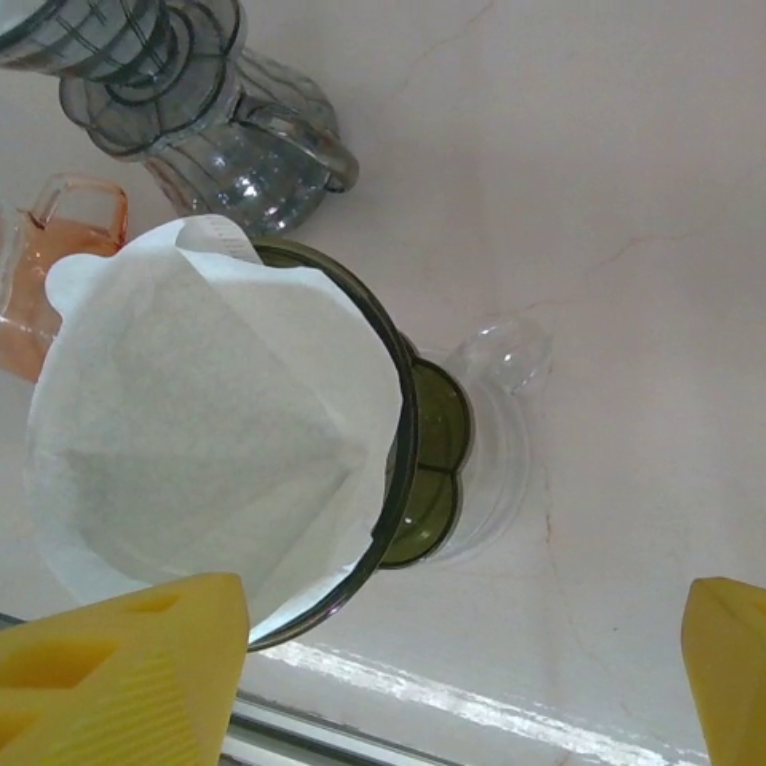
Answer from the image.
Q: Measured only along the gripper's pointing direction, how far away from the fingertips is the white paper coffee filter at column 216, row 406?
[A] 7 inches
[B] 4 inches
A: B
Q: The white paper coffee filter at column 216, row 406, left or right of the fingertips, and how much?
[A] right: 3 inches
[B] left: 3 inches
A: B
